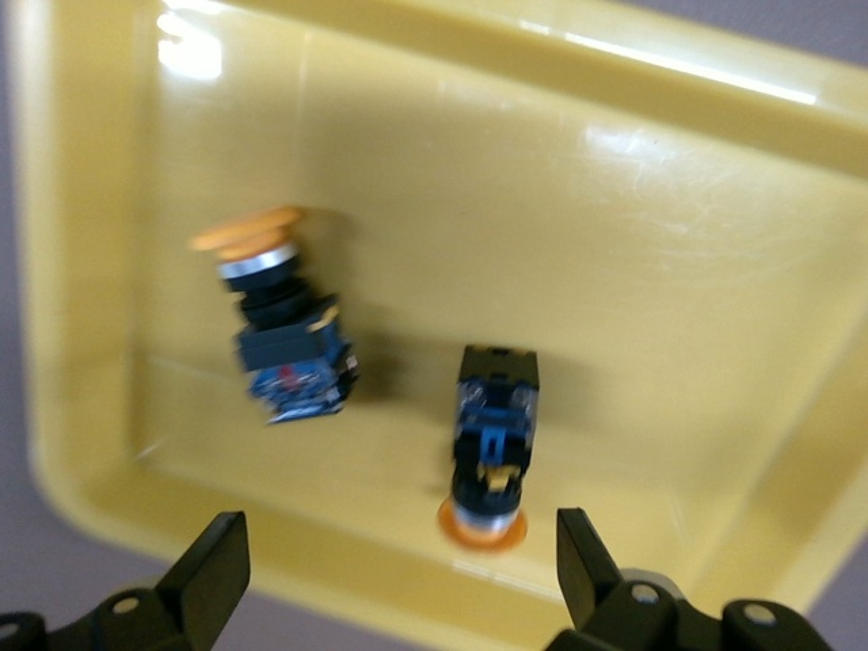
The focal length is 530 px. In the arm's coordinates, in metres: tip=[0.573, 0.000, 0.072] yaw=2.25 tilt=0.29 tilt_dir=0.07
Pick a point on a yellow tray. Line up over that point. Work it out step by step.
Yellow tray: pixel (619, 190)
Spot straight below the gripper: (437, 408)
Offset right in the picture ~ 0.067 m
Offset up in the picture ~ 0.094 m
Picture right, in the arm's axes = (cos(yaw), sin(yaw)) = (cos(2.25), sin(2.25)) = (-0.628, 0.778)
Picture up, in the arm's axes = (-sin(yaw), cos(yaw)) = (-0.778, -0.628)
Move = offset right * picture right + offset up * picture up = 0.067 * (-0.628, 0.778) + 0.094 * (-0.778, -0.628) = (-0.115, -0.007) m
Target = tip + move = (0.573, 0.000) + (-0.115, -0.007) = (0.458, -0.007) m
Length of the move = sqrt((-0.115)**2 + (-0.007)**2) = 0.115 m
Already lined up (within 0.02 m)? 0.115 >= 0.02, so no
